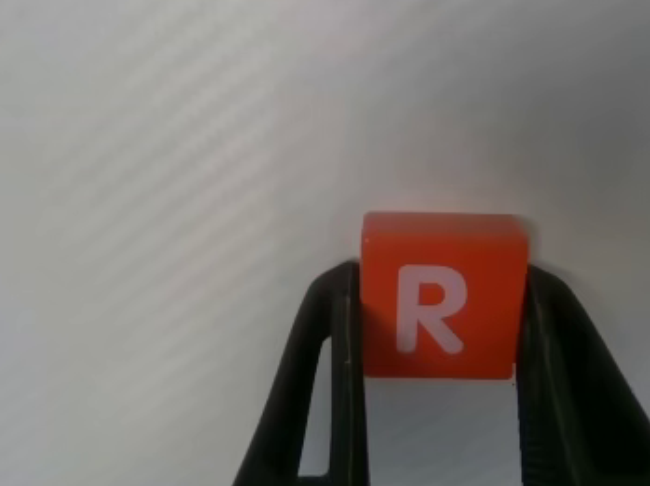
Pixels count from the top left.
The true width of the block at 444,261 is 2.9 centimetres.
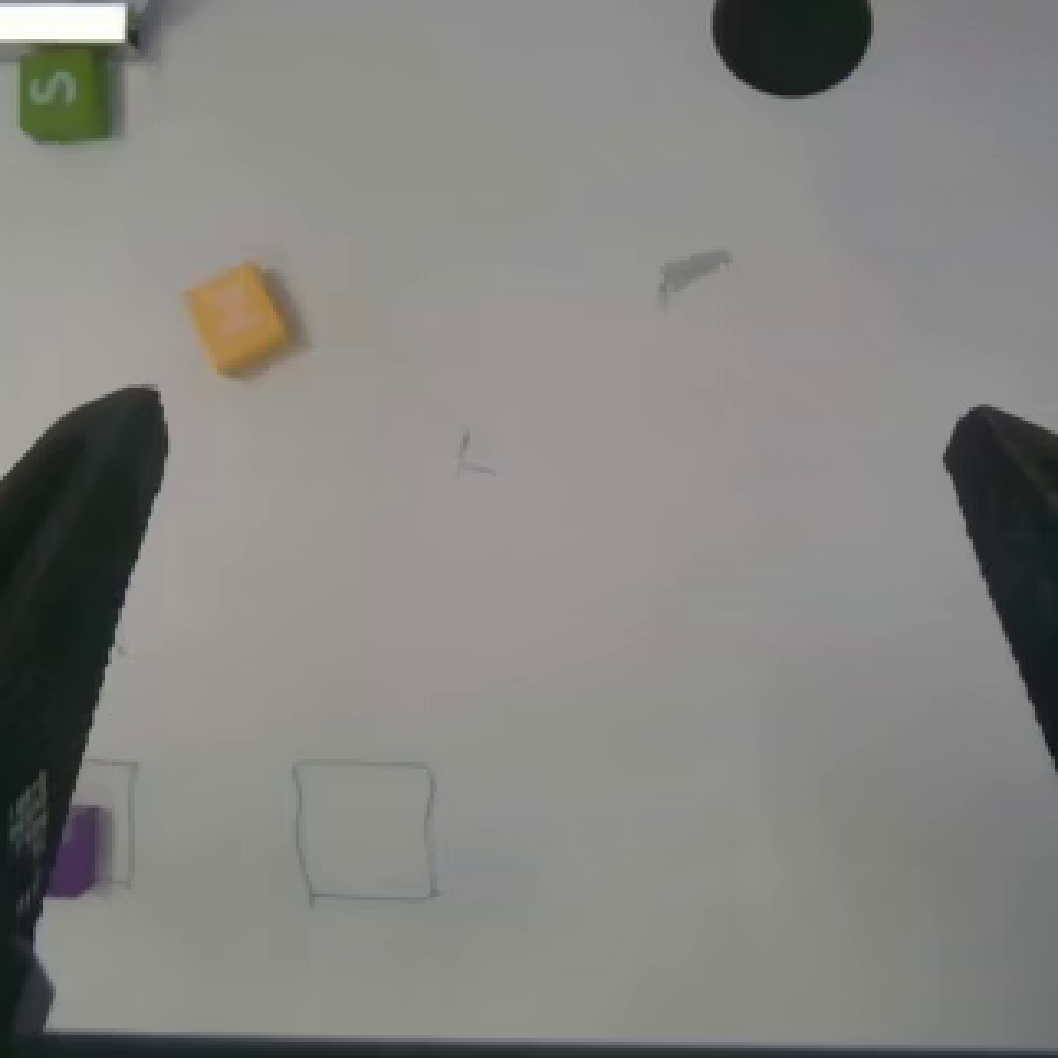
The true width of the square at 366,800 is 4.8 centimetres.
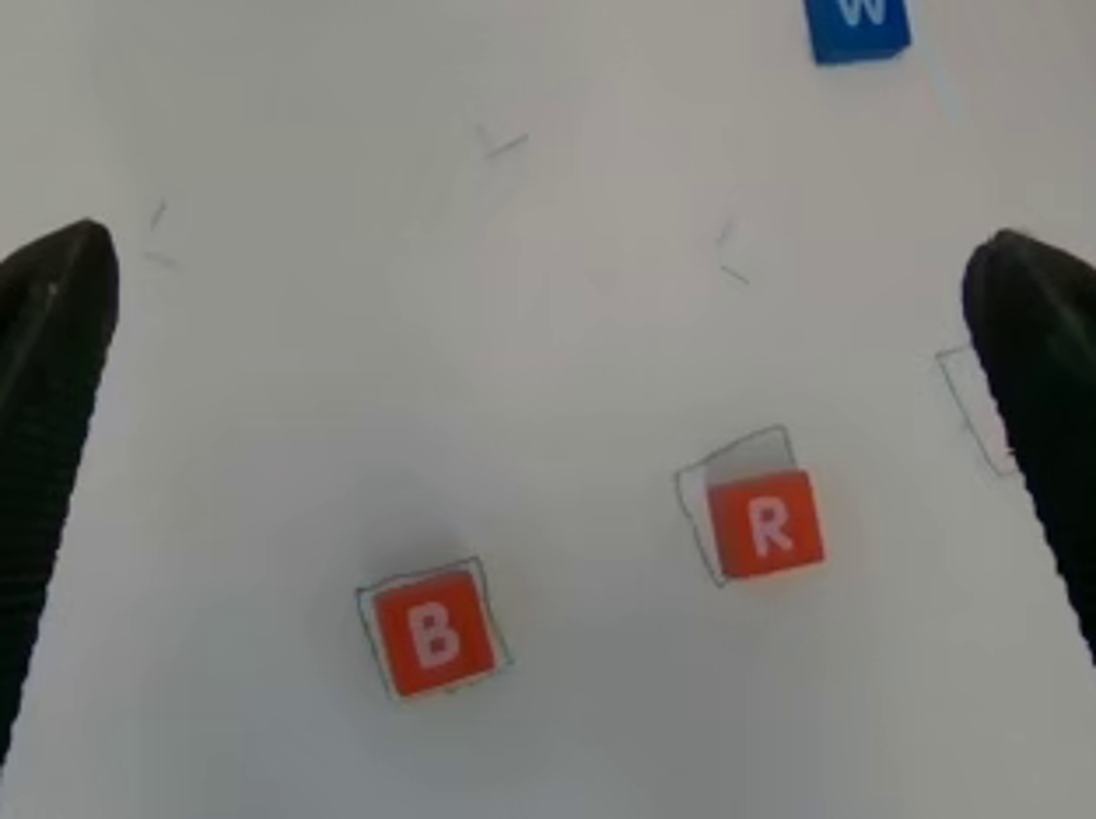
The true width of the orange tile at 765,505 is 3.4 centimetres.
